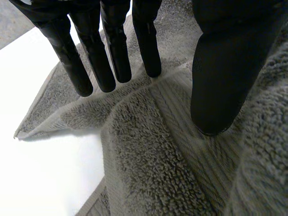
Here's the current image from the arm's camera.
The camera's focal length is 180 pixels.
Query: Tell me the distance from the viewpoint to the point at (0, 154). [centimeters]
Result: 21.6
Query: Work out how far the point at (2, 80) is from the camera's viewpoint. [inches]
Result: 14.5
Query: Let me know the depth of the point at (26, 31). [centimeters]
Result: 57.1
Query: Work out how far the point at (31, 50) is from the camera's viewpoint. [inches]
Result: 17.2
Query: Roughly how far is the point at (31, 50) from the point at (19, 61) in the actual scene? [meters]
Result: 0.044
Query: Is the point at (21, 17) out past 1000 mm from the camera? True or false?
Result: False
